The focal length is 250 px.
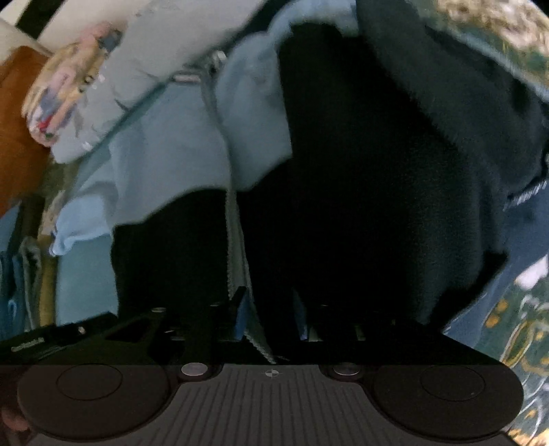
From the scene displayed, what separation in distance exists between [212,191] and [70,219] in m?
0.36

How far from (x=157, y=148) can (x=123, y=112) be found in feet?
0.74

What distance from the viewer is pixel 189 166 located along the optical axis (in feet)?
0.80

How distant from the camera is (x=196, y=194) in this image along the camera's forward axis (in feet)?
0.72

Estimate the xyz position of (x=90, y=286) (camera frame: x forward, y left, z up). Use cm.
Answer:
(32.0, 28.0, -7.9)

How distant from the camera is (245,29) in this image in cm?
28.5

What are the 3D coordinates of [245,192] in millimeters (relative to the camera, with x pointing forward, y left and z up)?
(204, 21, 34)

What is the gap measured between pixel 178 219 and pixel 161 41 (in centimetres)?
37.6

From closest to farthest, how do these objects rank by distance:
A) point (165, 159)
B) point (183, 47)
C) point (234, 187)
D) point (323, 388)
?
1. point (323, 388)
2. point (234, 187)
3. point (165, 159)
4. point (183, 47)

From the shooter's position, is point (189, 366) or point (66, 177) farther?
point (66, 177)

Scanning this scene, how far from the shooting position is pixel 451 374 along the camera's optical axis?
0.05 metres

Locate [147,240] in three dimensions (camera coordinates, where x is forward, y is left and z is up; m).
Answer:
(0.232, 0.122, -0.005)

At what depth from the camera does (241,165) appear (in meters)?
0.22

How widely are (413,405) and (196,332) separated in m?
0.07

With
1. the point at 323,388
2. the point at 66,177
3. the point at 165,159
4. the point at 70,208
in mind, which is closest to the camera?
the point at 323,388

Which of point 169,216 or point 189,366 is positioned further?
point 169,216

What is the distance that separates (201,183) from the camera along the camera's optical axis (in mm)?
224

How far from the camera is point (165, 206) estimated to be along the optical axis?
234 millimetres

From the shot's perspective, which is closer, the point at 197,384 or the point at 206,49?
the point at 197,384

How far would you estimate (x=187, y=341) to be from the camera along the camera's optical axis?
70 millimetres

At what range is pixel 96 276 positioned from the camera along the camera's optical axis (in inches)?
12.43

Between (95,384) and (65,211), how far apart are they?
1.673 feet

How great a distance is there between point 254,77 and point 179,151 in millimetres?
118
